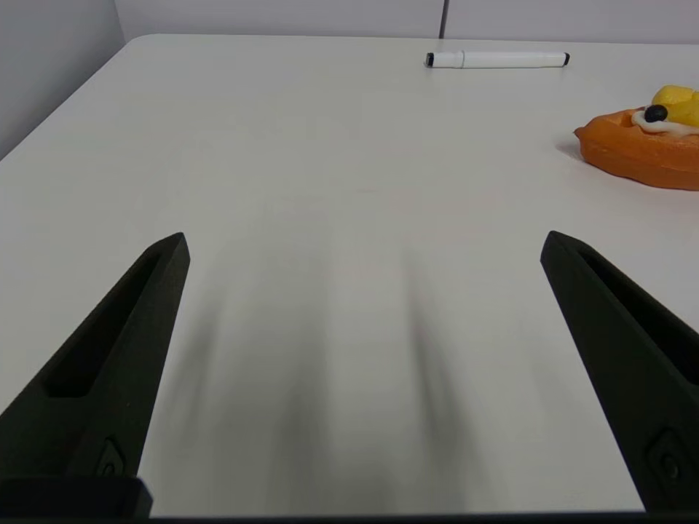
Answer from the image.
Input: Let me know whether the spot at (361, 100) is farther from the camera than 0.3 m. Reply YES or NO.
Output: YES
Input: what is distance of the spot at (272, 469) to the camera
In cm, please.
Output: 17.9
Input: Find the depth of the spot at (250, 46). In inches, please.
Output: 21.4
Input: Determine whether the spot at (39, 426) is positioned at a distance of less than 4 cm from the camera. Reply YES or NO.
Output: NO
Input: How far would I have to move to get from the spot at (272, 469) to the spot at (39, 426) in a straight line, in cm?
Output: 12.7
